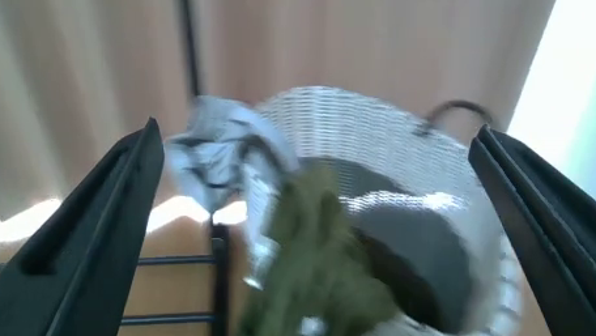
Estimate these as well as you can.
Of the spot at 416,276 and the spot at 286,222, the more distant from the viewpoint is the spot at 416,276.
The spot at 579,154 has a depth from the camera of 87 cm.
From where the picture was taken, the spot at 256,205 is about 51 cm away.
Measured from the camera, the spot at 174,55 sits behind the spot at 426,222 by 18 cm.
